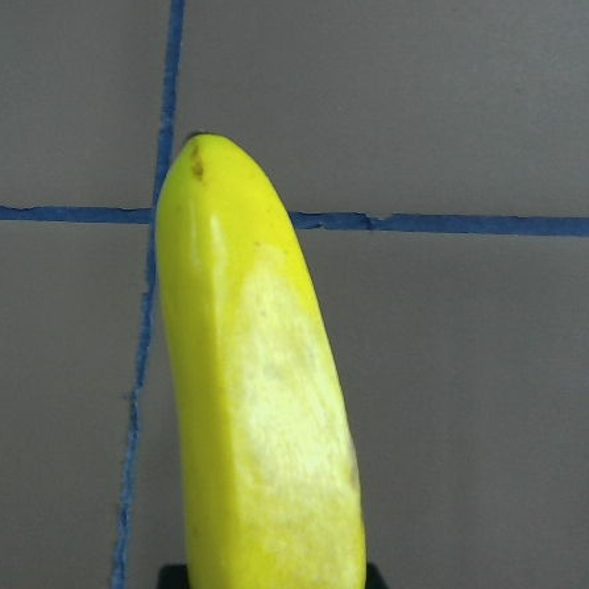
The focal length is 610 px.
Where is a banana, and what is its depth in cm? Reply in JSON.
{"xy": [272, 500], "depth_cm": 12.6}
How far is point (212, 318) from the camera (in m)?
0.139
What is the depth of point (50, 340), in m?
0.392
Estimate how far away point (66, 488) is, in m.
0.368
